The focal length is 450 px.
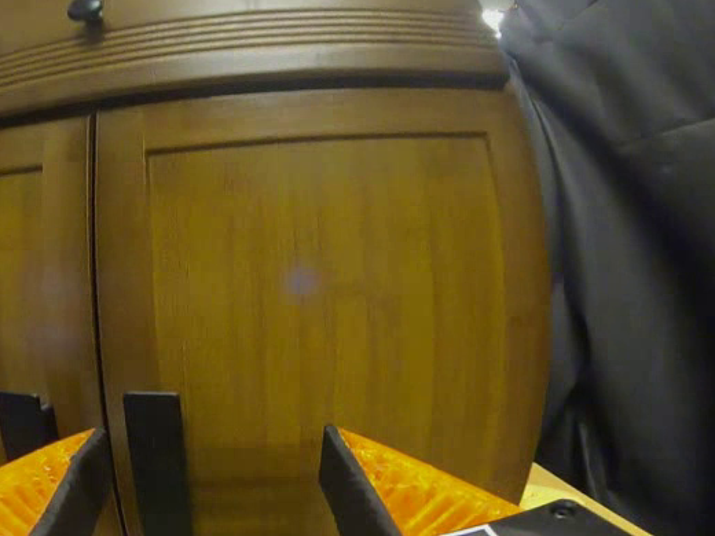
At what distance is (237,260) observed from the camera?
23.4cm

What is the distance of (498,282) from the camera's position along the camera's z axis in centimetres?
26.3

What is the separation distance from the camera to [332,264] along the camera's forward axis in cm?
24.4

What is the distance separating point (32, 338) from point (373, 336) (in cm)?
20.3

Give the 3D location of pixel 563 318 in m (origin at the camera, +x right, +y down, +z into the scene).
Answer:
(0.529, 0.141, 1.027)

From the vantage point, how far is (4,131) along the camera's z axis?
0.664 ft

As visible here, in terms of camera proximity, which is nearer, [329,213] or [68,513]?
[68,513]

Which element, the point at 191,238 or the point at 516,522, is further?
the point at 191,238

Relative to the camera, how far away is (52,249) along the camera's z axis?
0.698 ft

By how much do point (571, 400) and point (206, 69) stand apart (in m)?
1.120

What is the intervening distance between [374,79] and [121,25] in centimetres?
17.3

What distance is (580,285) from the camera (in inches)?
39.08

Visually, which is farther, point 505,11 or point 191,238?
point 505,11

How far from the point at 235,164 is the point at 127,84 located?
0.297ft

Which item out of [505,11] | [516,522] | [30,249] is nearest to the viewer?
[516,522]

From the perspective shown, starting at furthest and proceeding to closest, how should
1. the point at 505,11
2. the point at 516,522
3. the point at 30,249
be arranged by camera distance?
the point at 505,11 → the point at 30,249 → the point at 516,522

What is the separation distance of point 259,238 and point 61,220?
0.395ft

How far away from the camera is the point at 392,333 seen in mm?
250

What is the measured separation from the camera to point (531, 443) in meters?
0.270

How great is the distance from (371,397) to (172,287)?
5.30 inches

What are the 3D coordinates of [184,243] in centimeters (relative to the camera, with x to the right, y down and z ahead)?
(-9.4, -1.5, 22.8)

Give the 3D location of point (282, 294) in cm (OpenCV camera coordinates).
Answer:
(-4.0, 1.7, 23.8)

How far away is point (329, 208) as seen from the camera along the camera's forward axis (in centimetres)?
24.4
